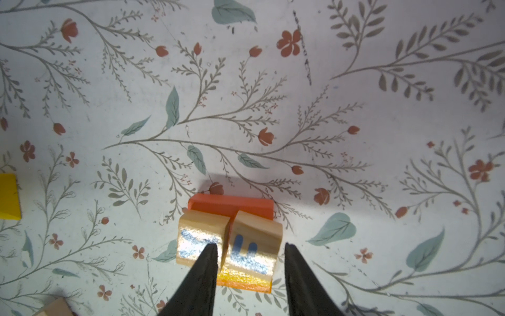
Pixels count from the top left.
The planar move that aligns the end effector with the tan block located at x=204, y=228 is 0.027 meters to the left and 0.001 meters up.
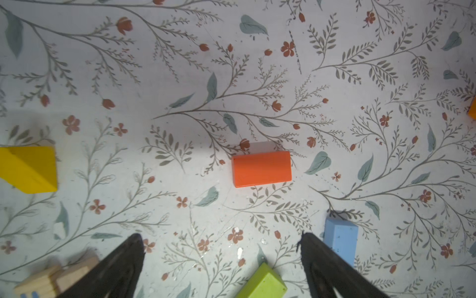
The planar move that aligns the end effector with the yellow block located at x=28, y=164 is 0.160 meters to the left and 0.014 meters up.
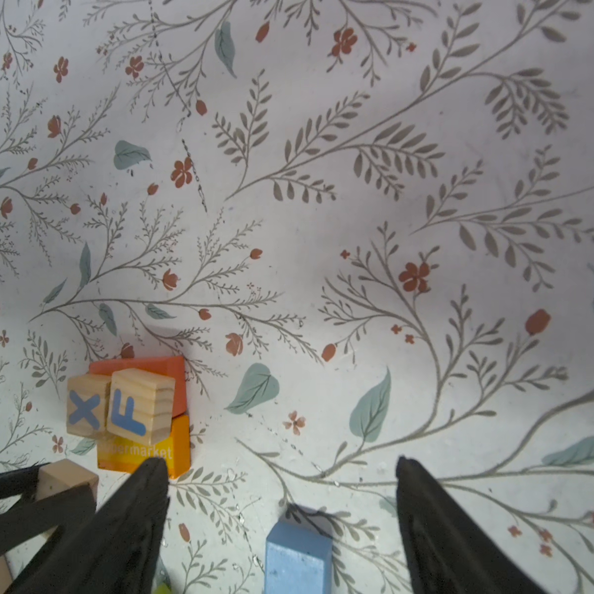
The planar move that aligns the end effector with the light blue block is 0.008 meters to the right and 0.077 meters down.
